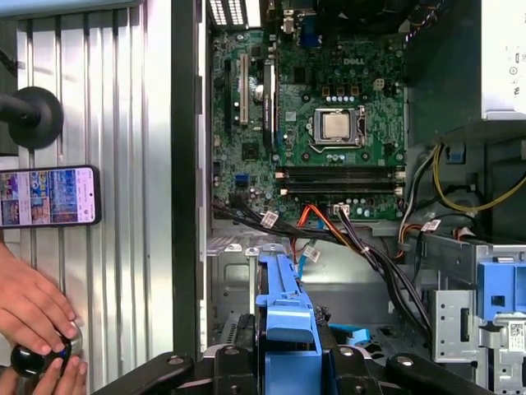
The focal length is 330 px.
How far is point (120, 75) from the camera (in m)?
0.436
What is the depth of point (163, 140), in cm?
43.5
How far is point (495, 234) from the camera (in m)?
0.399
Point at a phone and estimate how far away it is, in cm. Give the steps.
Position in the image: (49, 196)
Opposite edges: (48, 167), (50, 226)
Span in the image = √((50 - 48)² + (226 - 167)²) = 59 px
Physical span ≈ 7.8 cm
Depth = focal length · physical span / span in the image = 330 · 7.8 / 59 = 43.6 cm
